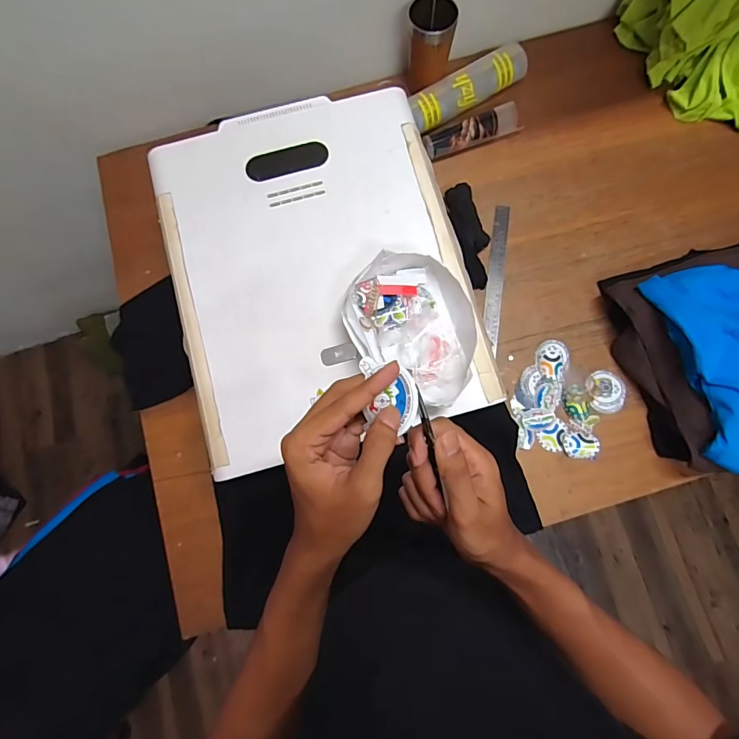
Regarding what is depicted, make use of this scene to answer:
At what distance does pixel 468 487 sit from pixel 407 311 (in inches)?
11.87

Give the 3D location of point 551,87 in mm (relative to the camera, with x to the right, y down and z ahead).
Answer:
(373, -577, 867)

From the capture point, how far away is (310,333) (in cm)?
57.6

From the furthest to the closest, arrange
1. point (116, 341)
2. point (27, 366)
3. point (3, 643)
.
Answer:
point (27, 366)
point (3, 643)
point (116, 341)

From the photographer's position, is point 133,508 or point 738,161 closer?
point 738,161

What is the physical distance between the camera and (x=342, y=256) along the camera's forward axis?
593 millimetres

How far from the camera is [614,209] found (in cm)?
78.8

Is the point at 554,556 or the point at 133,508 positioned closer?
the point at 133,508

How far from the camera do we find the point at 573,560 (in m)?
1.41

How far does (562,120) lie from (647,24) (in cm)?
21.5

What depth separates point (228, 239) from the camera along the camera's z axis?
596 millimetres

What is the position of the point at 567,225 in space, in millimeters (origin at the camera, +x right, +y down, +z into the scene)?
(363, -263, 774)

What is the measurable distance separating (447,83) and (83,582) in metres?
1.28

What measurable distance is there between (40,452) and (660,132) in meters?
2.00

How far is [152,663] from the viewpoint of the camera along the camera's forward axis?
988 millimetres

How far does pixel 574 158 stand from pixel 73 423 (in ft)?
5.69

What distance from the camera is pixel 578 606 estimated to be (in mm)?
339

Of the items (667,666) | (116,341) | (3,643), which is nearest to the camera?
(667,666)

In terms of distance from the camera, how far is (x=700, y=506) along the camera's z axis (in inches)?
56.14

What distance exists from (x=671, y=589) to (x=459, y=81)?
5.391ft

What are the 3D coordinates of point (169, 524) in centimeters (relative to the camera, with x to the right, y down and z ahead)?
(-32.1, 24.9, 68.1)

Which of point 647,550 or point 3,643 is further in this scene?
point 647,550

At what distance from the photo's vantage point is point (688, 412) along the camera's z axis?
64.8 cm
